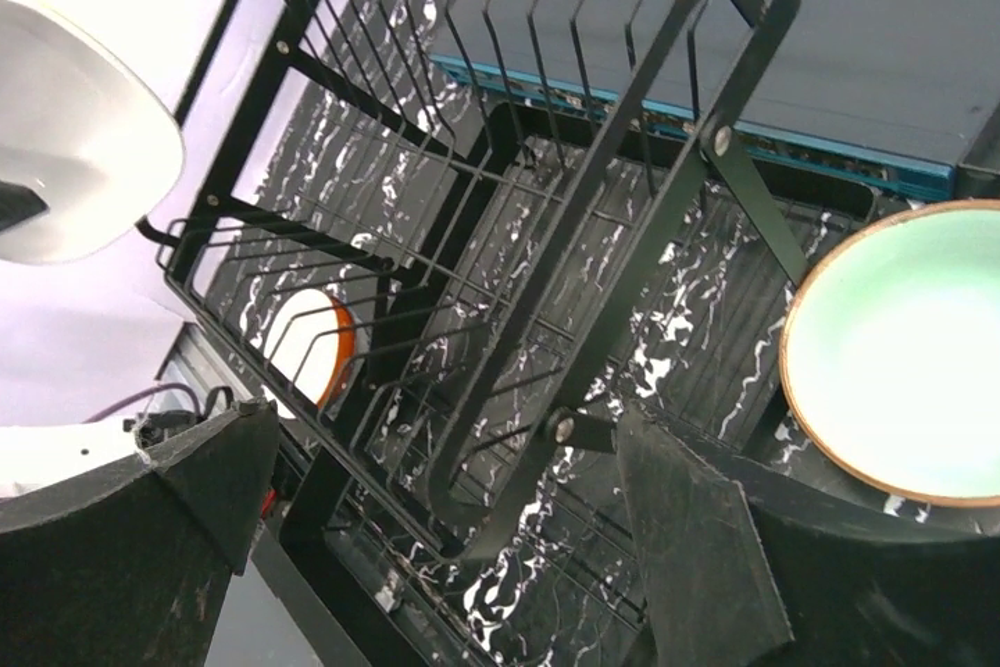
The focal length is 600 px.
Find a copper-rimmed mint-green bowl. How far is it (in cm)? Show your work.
Location: (921, 341)
Edges: (921, 209), (921, 499)
Size in the image = 499 − 209 = 290 px
Physical size ≈ 11.5 cm
Distance = focal length × physical size / size in the image = 600 × 11.5 / 290 = 23.8 cm
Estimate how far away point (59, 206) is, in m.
0.244
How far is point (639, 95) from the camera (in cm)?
15.4
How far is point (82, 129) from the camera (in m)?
0.232
